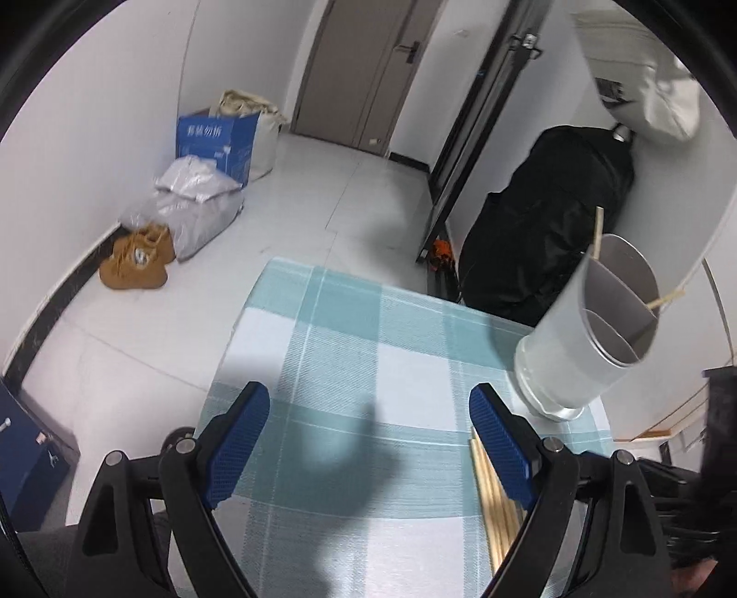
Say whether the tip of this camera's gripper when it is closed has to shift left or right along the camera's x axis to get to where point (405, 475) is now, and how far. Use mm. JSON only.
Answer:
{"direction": "right", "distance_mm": 25}

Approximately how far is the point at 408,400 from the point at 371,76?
2.320m

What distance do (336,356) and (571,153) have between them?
1.575 feet

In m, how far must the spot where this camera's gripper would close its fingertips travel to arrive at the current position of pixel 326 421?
0.069

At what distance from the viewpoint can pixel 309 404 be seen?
0.185m

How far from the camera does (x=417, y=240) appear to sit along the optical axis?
1237 mm

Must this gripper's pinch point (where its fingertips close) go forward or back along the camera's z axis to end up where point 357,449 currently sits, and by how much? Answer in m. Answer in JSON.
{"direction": "forward", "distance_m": 0.044}

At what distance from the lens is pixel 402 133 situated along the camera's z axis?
191.7 centimetres

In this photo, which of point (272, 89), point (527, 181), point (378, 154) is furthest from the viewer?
point (378, 154)

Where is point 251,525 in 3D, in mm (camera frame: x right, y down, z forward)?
(-66, 120, 118)

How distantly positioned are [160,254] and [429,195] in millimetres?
1597

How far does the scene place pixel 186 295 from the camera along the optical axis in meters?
0.682

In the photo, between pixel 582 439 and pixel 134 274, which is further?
pixel 134 274

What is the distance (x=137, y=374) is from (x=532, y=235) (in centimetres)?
86.3

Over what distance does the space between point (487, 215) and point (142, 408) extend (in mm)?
876

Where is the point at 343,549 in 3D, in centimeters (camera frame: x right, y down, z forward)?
(-1.5, 13.9, 12.5)

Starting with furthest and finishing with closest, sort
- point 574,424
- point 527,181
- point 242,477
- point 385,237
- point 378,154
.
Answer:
point 378,154, point 385,237, point 527,181, point 574,424, point 242,477

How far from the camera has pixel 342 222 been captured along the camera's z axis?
3.801ft

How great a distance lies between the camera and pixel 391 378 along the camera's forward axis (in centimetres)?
22.3

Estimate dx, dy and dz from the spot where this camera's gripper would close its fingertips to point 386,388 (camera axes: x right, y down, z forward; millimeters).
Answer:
(15, 23, 84)

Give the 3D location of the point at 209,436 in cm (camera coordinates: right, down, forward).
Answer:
(-4.8, 3.7, 7.1)

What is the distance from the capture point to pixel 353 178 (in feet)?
5.120

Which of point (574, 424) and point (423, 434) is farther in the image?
point (574, 424)

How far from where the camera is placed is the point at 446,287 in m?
0.984

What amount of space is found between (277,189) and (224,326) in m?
0.839

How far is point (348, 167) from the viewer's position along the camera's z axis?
65.96 inches

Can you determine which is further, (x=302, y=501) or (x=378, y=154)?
(x=378, y=154)
